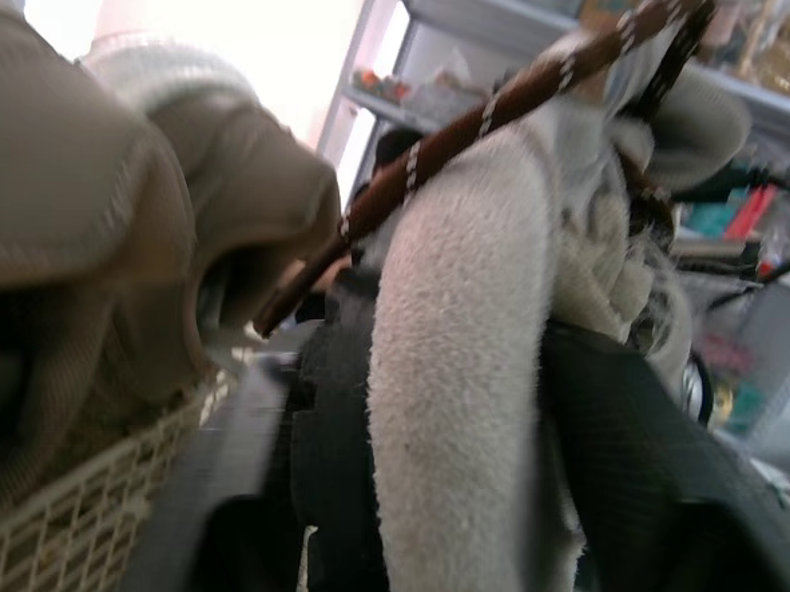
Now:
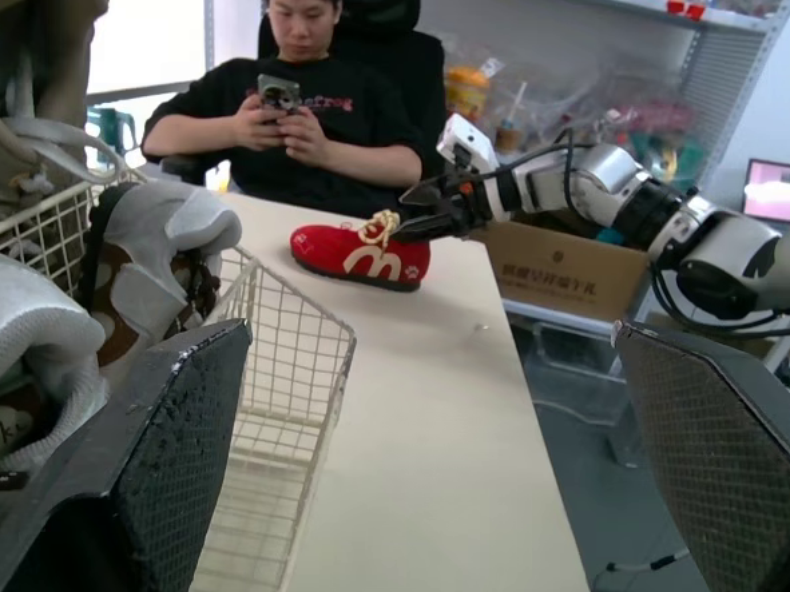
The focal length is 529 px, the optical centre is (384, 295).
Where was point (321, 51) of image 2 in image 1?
hidden
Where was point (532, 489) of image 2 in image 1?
out of view
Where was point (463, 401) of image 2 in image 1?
out of view
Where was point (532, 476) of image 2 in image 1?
out of view
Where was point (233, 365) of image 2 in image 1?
on the gripper
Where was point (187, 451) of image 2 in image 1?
on the gripper
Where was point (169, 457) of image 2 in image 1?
on the gripper
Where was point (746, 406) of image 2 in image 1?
on the gripper
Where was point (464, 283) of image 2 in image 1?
hidden
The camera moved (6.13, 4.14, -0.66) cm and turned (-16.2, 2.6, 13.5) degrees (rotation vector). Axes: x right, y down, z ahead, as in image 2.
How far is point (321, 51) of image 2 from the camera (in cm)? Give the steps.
Same point in image 1: hidden, so can't triangulate
Estimated depth: about 120.0 cm
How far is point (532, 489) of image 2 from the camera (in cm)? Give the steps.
Same point in image 1: out of view, so can't triangulate
Estimated depth: about 38.1 cm
